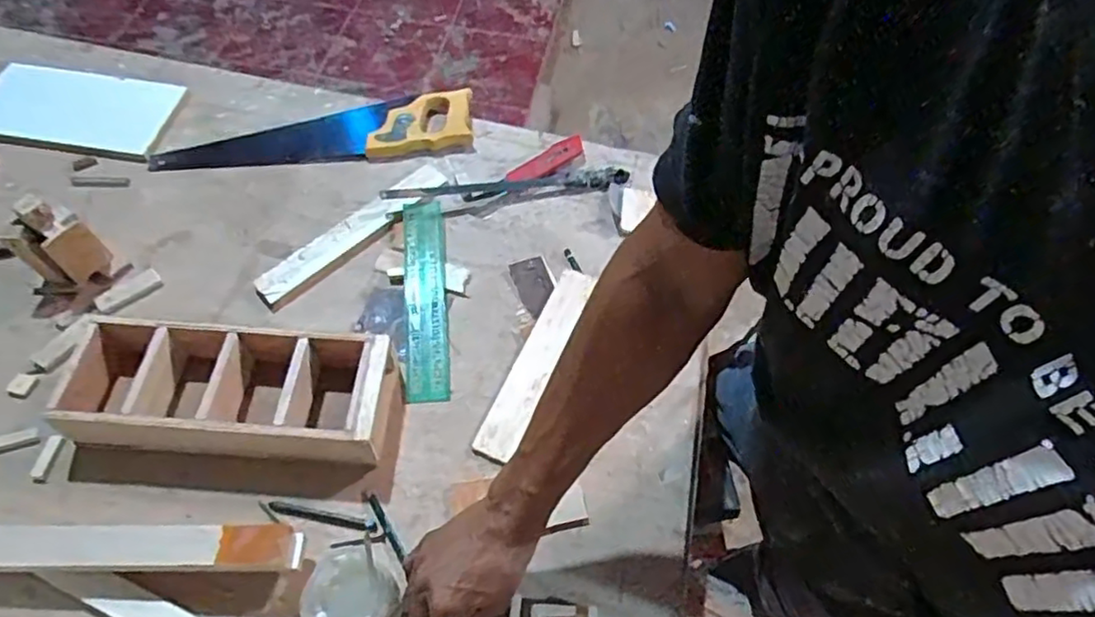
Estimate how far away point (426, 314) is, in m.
0.720
